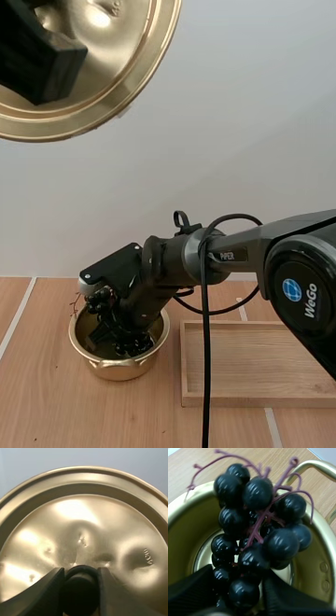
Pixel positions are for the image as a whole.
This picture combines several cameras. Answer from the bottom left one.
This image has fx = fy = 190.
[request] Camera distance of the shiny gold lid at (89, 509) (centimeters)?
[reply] approximately 14.9 centimeters
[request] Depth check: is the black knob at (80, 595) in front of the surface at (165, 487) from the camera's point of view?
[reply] yes
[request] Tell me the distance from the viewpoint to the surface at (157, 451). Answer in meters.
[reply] approximately 0.540 meters
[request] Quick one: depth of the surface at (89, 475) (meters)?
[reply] approximately 0.143 meters
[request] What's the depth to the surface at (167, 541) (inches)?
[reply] approximately 5.3 inches
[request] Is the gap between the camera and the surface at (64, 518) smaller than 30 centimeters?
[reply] yes
